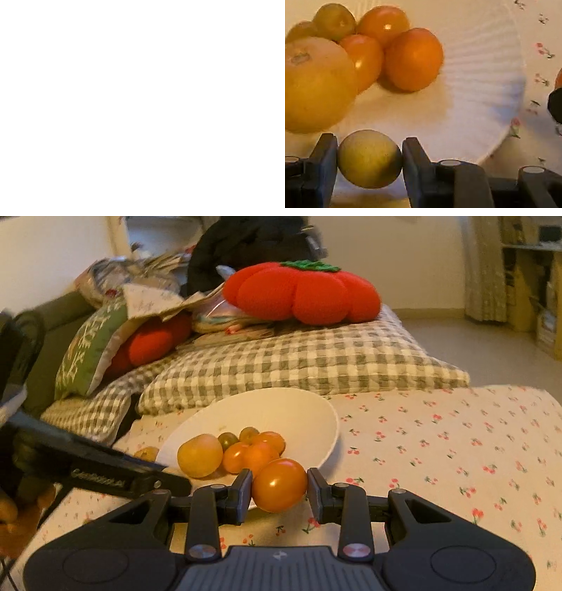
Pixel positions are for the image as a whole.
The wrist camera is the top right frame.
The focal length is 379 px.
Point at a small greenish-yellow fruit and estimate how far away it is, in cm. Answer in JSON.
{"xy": [369, 160], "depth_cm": 12.7}
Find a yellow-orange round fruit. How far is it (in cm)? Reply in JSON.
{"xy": [308, 86], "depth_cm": 18.6}
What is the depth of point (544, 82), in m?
0.278
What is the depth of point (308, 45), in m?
0.196
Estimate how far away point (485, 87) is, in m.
0.222
